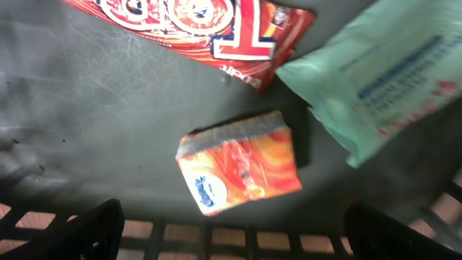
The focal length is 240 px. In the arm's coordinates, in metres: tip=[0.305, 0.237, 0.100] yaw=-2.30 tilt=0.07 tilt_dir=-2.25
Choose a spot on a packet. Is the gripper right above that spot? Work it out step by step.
Packet: pixel (380, 78)
Going straight down, the gripper lands at: (225, 148)
Error right in the picture ≈ 0.084 m
Error up in the picture ≈ 0.043 m
Picture right, in the arm's axes = (cos(yaw), sin(yaw)) = (cos(-2.30), sin(-2.30)) = (-0.666, -0.746)
Picture up, in the arm's axes = (-sin(yaw), cos(yaw)) = (0.746, -0.666)
Move = error right · picture right + error up · picture up = 0.084 · (-0.666, -0.746) + 0.043 · (0.746, -0.666) = (-0.024, -0.091) m
Target = tip + move = (0.305, 0.237) + (-0.024, -0.091) = (0.281, 0.146) m
Length of the move = √((-0.024)² + (-0.091)²) = 0.094 m
Lined up (within 0.02 m)? 0.094 ≥ 0.02, so no
